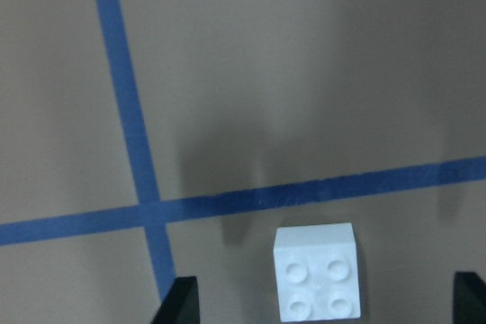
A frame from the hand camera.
In the gripper's camera frame, the direction toward the block at column 315, row 256 is up.
I need to move sideways to line up with the block at column 315, row 256, and the move is 3 millimeters left.
